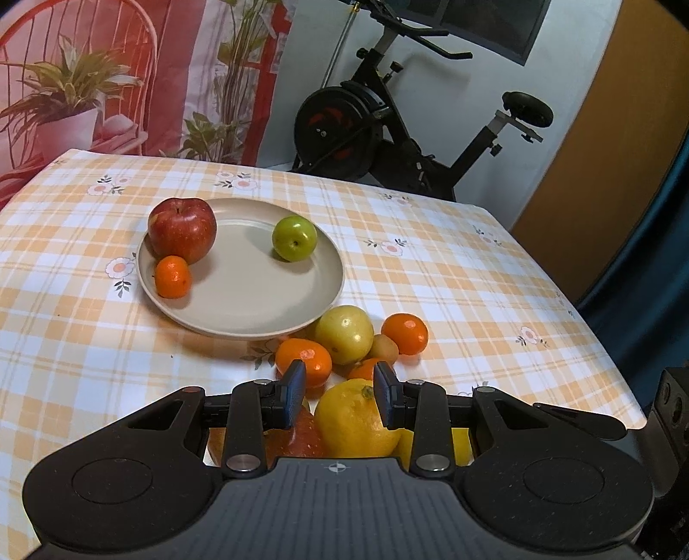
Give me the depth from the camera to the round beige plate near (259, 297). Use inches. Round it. 11
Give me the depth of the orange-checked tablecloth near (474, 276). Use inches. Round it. 17
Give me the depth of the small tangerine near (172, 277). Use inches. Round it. 9
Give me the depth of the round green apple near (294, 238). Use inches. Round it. 12
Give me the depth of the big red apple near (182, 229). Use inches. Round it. 9
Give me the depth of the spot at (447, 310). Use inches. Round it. 14
